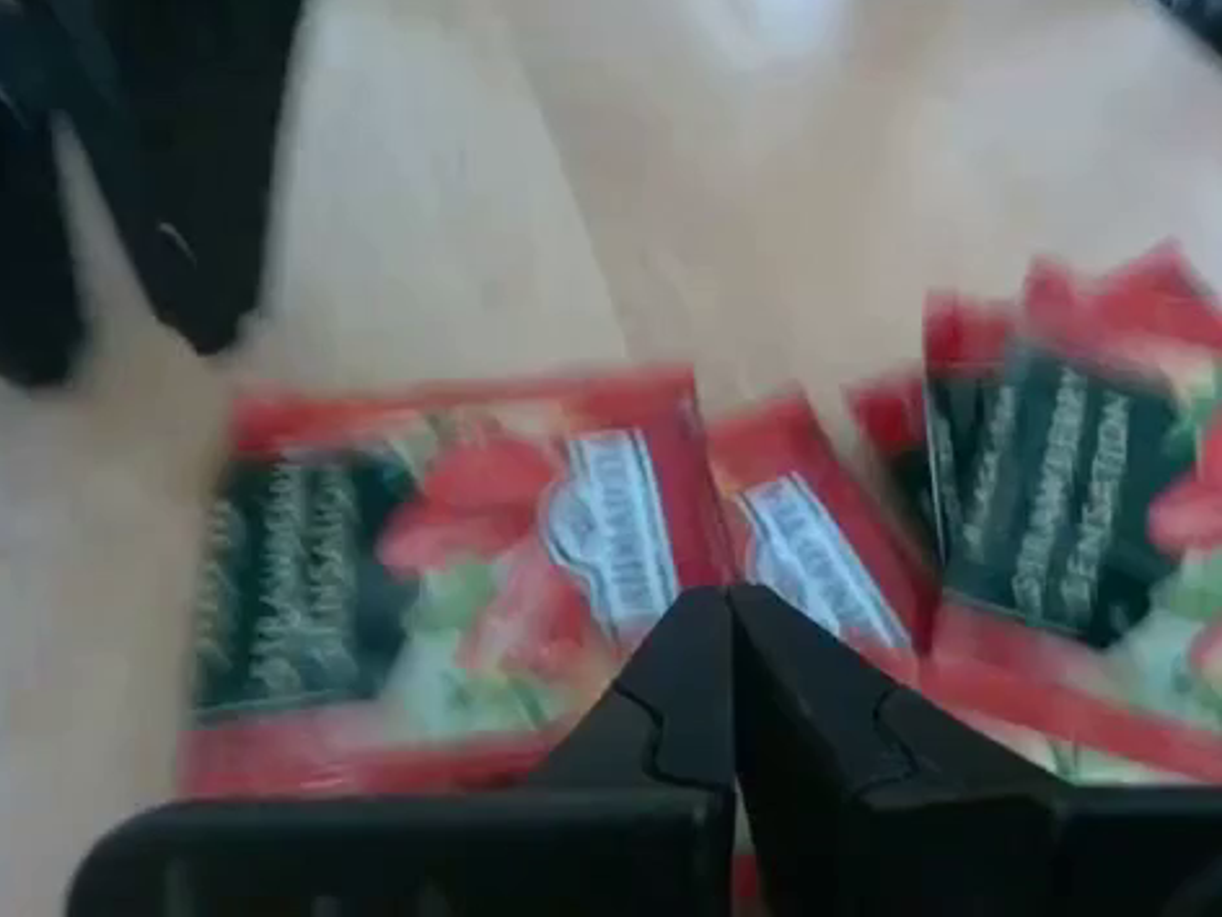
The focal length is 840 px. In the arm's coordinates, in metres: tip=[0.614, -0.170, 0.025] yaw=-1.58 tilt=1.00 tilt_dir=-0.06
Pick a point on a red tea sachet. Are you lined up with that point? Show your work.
Red tea sachet: pixel (467, 529)
Going straight down, the gripper lands at: (698, 669)
Error right in the image: about -0.037 m
Error up in the image: about 0.022 m
Image right, in the arm's axes = (cos(yaw), sin(yaw)) = (cos(-1.58), sin(-1.58)) = (-0.009, -1.000)
Image up, in the arm's axes = (-sin(yaw), cos(yaw)) = (1.000, -0.009)
Move = error right * image right + error up * image up = -0.037 * (-0.009, -1.000) + 0.022 * (1.000, -0.009) = (0.022, 0.037) m
Target = tip + move = (0.614, -0.170) + (0.022, 0.037) = (0.636, -0.133) m
Length of the move = sqrt(0.022^2 + 0.037^2) = 0.043 m
Lined up (within 0.02 m)? 0.043 >= 0.02, so no
